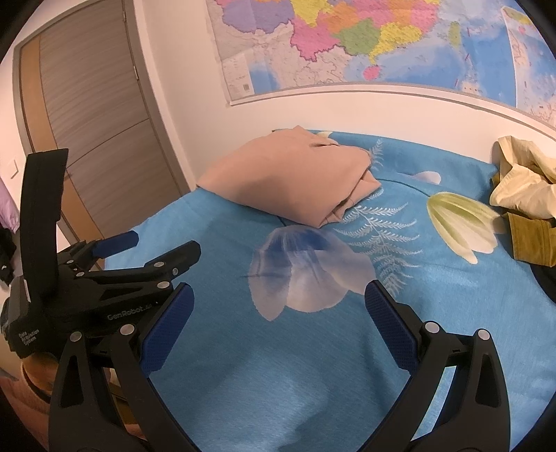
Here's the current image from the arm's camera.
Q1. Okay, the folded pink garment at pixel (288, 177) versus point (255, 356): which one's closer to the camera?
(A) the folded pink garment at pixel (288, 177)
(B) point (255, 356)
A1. (B)

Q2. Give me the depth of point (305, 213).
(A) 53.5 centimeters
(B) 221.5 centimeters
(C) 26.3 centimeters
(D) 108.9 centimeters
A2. (C)

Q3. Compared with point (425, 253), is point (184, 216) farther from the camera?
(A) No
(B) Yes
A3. (B)

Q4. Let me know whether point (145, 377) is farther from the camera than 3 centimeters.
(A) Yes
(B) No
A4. (A)

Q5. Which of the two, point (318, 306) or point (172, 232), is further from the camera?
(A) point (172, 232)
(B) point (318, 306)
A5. (A)

